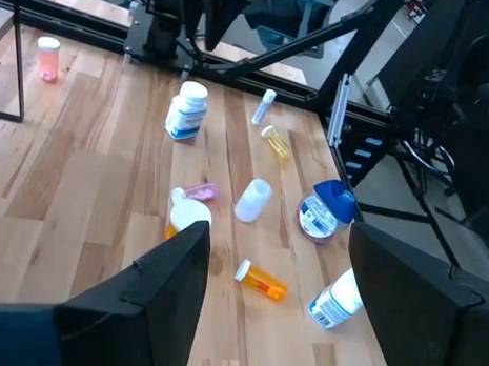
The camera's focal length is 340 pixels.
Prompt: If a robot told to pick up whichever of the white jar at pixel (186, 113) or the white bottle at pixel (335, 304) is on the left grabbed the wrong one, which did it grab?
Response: the white bottle

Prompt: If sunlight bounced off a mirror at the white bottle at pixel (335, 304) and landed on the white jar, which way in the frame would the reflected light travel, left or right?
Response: left

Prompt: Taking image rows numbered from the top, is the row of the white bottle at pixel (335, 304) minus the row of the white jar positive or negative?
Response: positive

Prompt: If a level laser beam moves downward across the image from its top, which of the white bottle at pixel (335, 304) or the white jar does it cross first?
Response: the white jar

